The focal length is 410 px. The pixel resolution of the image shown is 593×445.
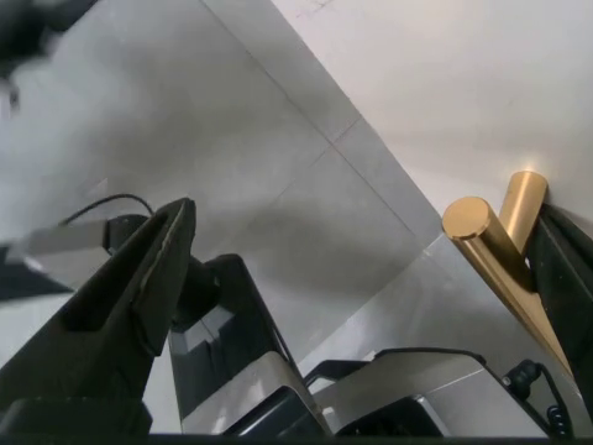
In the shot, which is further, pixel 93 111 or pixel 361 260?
pixel 361 260

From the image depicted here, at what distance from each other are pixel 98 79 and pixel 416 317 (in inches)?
27.79

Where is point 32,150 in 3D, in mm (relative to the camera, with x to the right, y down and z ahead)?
(-369, -102, 590)

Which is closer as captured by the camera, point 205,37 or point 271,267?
point 205,37

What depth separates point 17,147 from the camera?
0.59 m

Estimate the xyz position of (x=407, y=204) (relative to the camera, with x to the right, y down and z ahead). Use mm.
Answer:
(223, -36, 802)

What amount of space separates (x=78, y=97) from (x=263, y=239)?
14.49 inches

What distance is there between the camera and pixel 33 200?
0.60 metres

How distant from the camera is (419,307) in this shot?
843 millimetres

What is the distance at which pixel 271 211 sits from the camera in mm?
733

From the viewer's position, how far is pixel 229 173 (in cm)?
66.7

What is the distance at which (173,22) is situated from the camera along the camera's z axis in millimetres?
520

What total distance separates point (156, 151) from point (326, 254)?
382 millimetres

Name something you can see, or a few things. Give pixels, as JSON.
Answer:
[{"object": "handle", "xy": [492, 241]}]

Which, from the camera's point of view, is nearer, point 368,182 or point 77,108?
point 77,108

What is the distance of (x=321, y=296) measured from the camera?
894mm

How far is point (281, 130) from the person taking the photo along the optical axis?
0.64 m

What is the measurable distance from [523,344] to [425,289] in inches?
8.86
